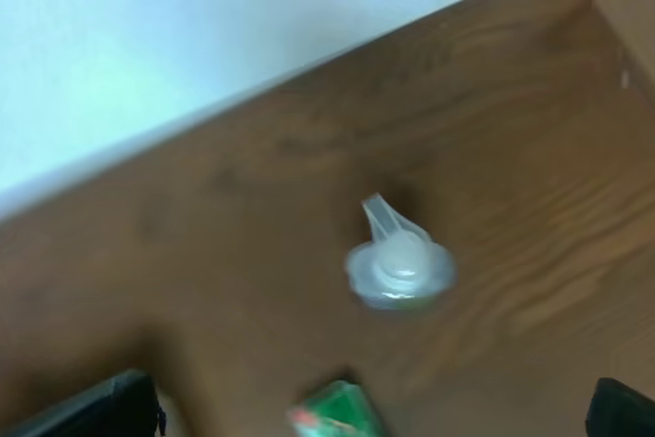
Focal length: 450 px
<question>How far into the scene is the translucent bottle, counting from the camera?</question>
<answer>277 mm</answer>
<question>Is the closest approach of the TCP's axis to the translucent bottle within 40 mm? Return a boolean.</question>
<answer>False</answer>
